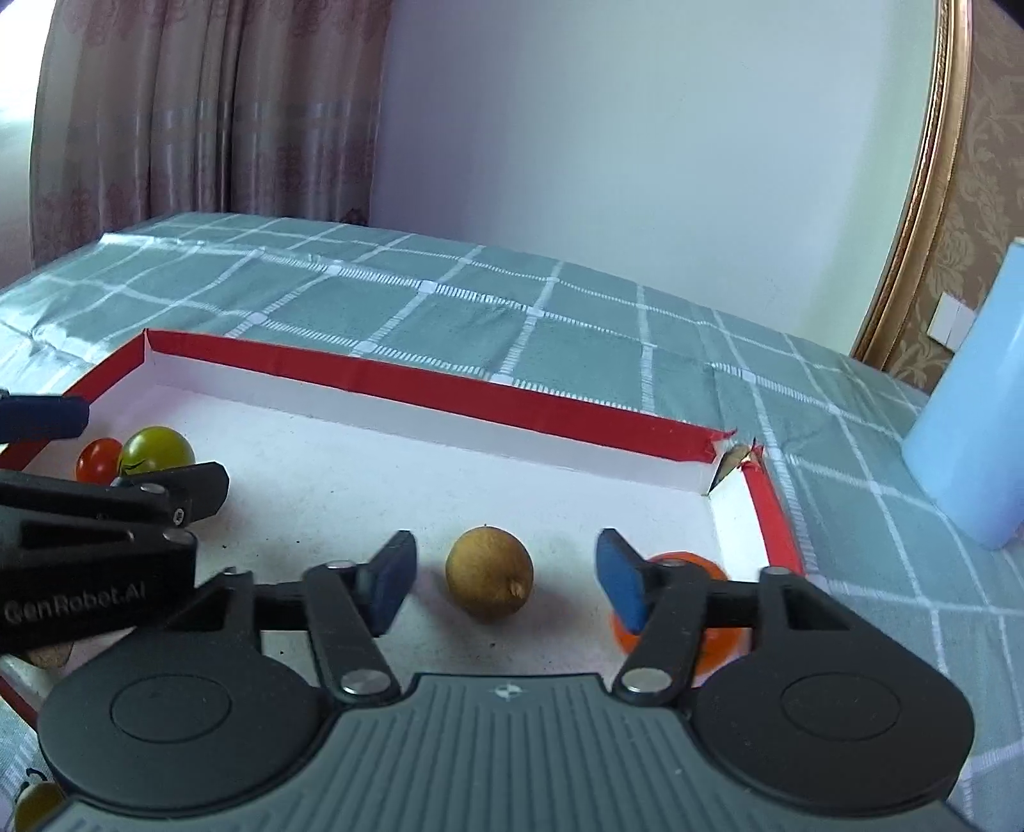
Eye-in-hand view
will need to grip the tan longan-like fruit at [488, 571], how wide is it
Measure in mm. 31 millimetres
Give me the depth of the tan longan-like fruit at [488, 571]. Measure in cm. 15 centimetres
